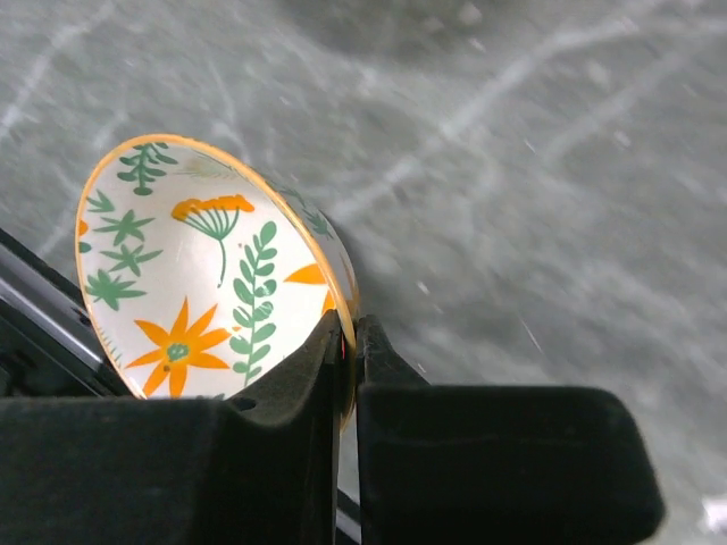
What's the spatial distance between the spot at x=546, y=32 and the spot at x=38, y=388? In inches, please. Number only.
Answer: 12.6
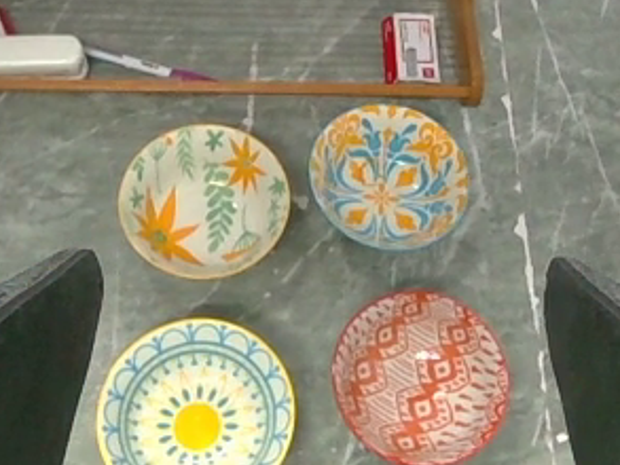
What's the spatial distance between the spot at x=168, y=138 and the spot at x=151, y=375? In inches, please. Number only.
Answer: 6.8
